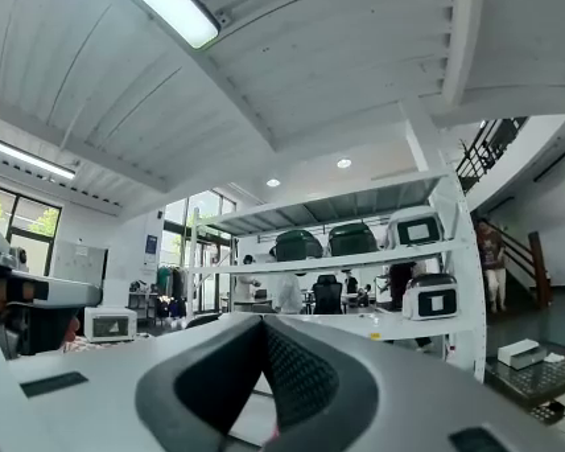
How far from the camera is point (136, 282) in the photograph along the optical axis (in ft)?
12.201

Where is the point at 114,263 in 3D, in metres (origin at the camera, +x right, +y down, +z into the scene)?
(-3.485, 0.809, 3.315)

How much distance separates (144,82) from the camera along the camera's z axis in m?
1.239

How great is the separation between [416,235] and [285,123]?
160.6 centimetres

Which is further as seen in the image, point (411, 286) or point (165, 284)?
point (165, 284)

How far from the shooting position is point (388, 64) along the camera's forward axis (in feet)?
4.067

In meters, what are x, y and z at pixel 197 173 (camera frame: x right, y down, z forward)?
(-1.203, -0.743, 2.623)

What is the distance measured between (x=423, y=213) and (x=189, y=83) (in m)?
1.978

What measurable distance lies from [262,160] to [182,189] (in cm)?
136.4

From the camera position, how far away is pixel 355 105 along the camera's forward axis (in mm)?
1688

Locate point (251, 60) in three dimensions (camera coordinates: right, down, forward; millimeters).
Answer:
(-217, -1259, 1235)

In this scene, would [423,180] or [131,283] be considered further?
[131,283]

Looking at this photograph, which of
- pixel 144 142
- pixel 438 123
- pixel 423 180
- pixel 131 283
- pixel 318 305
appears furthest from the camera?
pixel 131 283

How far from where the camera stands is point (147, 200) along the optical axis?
3.191 m

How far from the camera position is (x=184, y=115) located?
66.88 inches

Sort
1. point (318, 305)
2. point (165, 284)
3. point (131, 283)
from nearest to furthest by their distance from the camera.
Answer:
1. point (318, 305)
2. point (131, 283)
3. point (165, 284)

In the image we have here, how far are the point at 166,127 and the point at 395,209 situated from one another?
238.2 cm

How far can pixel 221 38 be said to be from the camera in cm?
103.0

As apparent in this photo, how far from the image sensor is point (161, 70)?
3.866 feet

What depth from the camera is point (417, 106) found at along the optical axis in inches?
58.51

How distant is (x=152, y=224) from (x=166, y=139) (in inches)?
130.95

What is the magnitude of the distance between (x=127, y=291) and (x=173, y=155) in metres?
3.083

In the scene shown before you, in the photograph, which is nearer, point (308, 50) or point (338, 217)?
point (308, 50)
